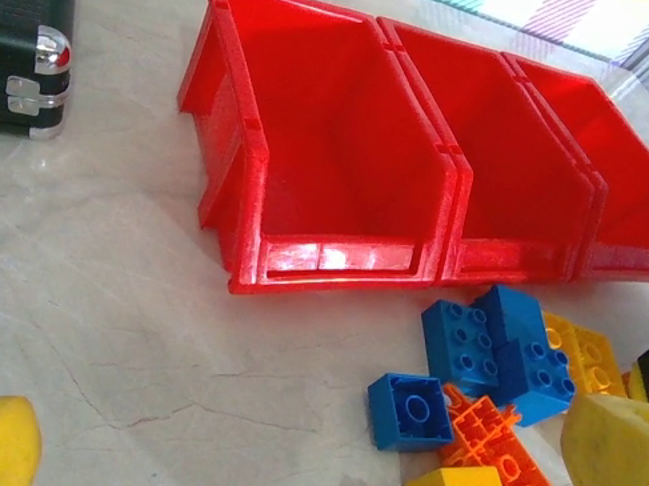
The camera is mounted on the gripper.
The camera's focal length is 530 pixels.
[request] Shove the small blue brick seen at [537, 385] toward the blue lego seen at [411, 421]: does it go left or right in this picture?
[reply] Left.
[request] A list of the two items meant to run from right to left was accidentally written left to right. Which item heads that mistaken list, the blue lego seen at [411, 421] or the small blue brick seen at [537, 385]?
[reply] The blue lego.
